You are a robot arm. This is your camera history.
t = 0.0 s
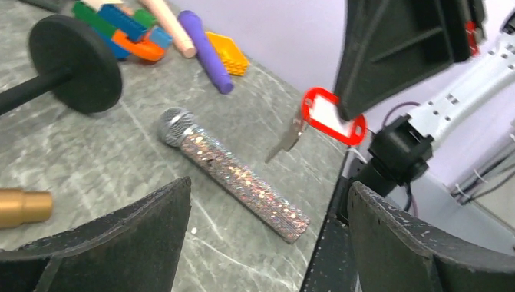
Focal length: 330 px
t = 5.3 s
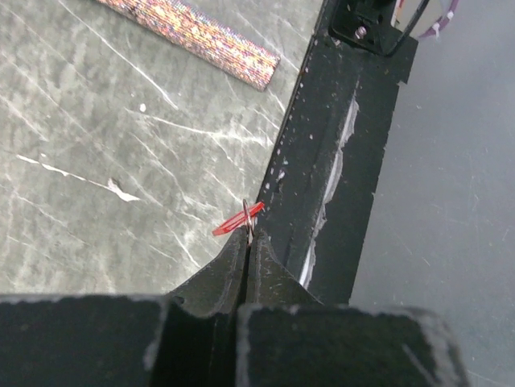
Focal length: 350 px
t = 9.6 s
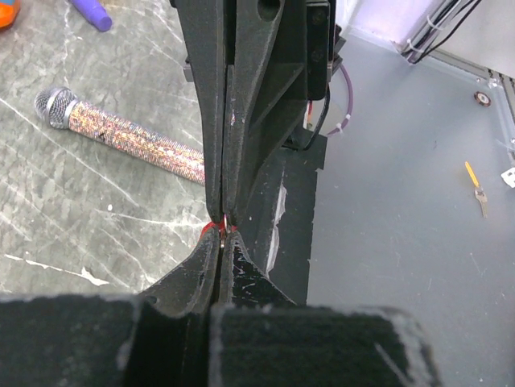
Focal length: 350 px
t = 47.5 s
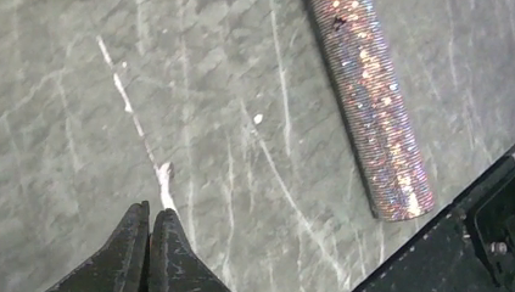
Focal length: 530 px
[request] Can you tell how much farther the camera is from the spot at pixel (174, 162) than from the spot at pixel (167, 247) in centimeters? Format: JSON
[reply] {"answer_cm": 18.7}
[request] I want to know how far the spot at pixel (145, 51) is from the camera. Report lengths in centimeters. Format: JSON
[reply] {"answer_cm": 29.5}
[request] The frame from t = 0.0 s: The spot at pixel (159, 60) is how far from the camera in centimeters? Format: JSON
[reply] {"answer_cm": 58.9}
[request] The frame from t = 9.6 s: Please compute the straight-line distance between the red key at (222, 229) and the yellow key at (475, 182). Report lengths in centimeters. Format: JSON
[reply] {"answer_cm": 61.7}
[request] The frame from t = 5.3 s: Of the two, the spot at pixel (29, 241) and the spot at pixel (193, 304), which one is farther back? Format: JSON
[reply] {"answer": "spot at pixel (29, 241)"}
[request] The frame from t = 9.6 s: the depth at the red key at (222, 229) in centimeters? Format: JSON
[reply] {"answer_cm": 13.9}
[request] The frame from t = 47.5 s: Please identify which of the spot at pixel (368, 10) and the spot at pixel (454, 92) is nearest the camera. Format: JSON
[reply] {"answer": "spot at pixel (368, 10)"}
